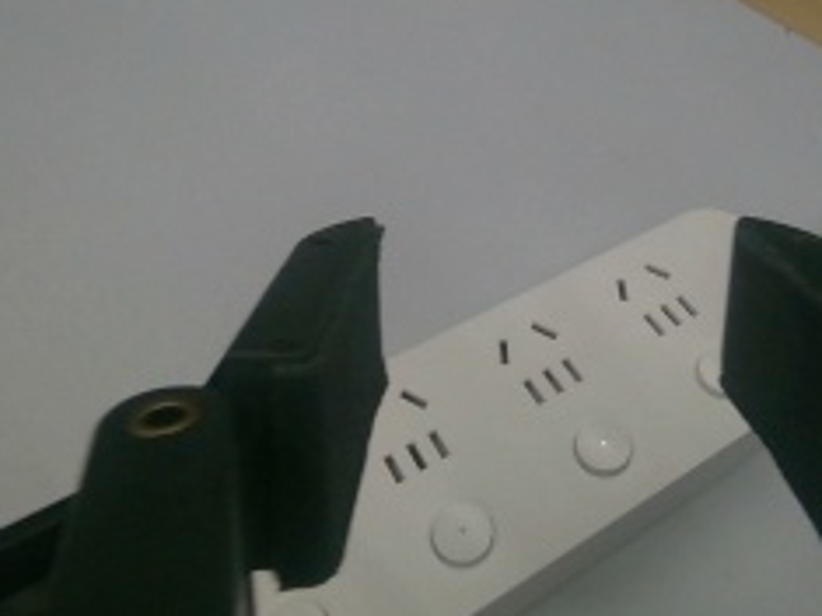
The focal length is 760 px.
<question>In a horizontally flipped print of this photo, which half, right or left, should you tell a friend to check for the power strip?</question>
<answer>left</answer>
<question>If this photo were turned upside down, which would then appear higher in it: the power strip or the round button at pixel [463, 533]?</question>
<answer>the round button</answer>
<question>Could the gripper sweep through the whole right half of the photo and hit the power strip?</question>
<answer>yes</answer>
